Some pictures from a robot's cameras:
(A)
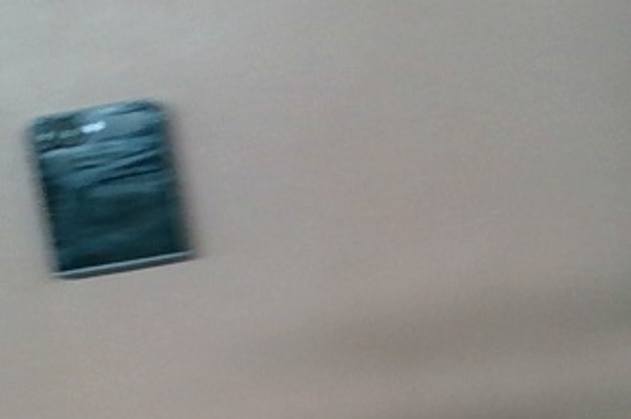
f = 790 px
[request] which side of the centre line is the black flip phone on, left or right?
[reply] Left
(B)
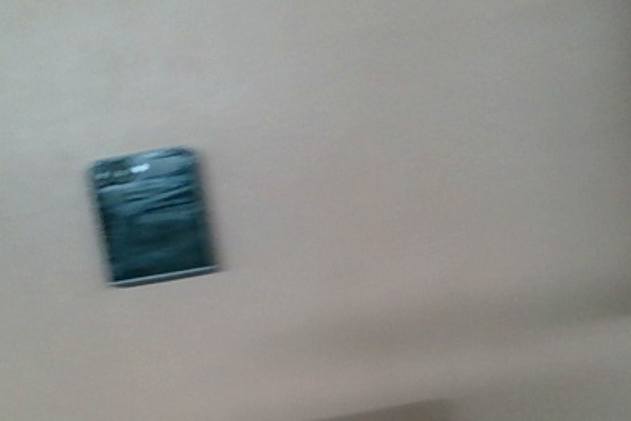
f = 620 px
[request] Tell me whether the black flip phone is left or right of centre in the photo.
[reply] Left
